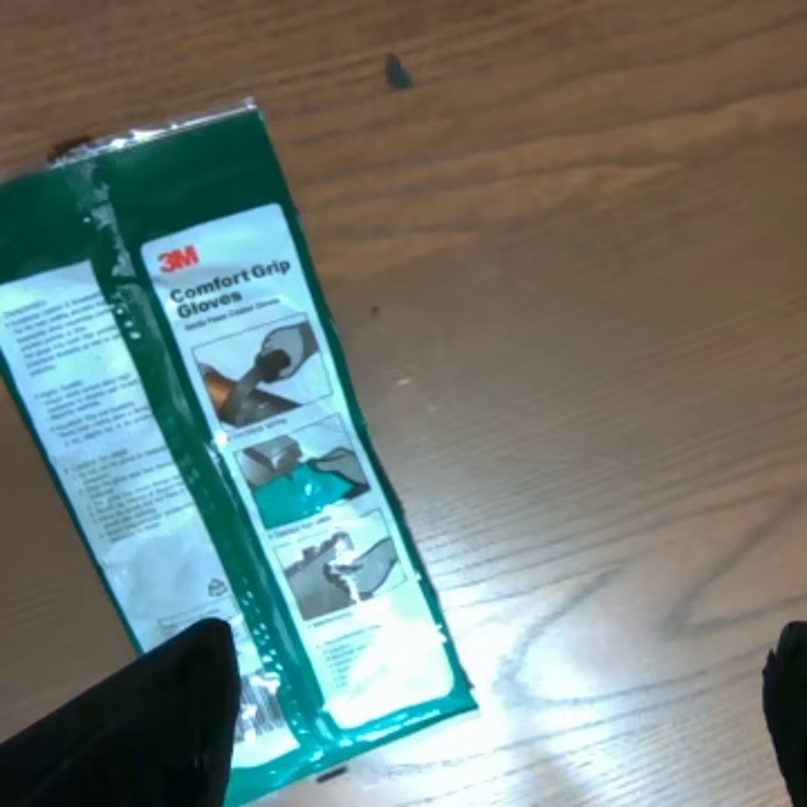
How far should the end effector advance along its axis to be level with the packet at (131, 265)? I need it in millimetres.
227 millimetres
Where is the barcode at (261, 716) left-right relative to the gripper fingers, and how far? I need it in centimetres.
11.1 centimetres left
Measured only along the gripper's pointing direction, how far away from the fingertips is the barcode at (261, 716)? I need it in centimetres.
16.9 centimetres
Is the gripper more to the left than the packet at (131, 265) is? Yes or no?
no
